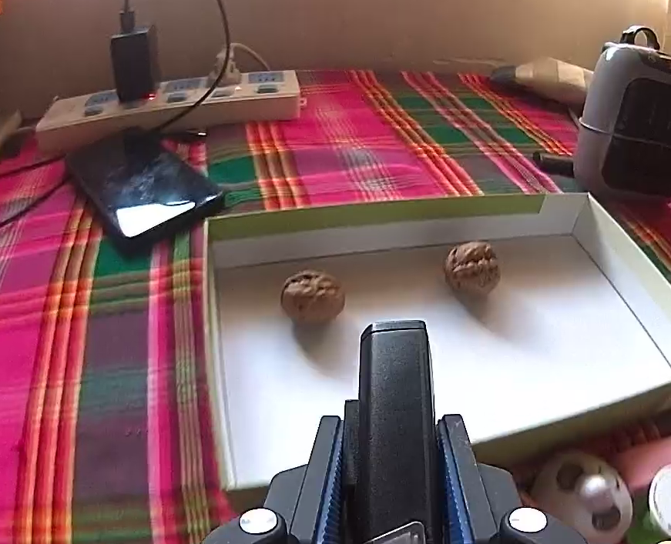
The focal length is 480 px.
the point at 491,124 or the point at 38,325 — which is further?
the point at 491,124

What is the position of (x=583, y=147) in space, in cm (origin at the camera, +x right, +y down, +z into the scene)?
(19.6, -10.5, 33.6)

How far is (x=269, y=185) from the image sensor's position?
0.330 metres

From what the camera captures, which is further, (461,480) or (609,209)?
(609,209)

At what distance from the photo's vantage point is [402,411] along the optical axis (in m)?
0.107

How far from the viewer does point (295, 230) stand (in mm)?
257

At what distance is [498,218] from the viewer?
0.925ft

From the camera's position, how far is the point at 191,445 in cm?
18.5

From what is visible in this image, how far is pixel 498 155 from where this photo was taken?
0.393 meters

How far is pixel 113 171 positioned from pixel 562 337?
32.8 cm

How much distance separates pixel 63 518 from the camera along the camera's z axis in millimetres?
154

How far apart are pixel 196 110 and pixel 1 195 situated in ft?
0.625

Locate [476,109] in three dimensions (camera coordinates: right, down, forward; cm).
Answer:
(14.8, -17.8, 47.6)

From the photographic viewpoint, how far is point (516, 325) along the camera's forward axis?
240mm

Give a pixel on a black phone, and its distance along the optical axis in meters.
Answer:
[142,191], 0.310 meters

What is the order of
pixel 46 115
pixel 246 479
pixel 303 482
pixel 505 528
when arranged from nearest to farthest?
pixel 505 528 → pixel 303 482 → pixel 246 479 → pixel 46 115

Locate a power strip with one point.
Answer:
(173, 102)

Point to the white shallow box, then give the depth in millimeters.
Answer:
[644, 402], 175 millimeters

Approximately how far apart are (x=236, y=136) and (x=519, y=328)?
0.916 ft

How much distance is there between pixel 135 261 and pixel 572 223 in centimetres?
28.6
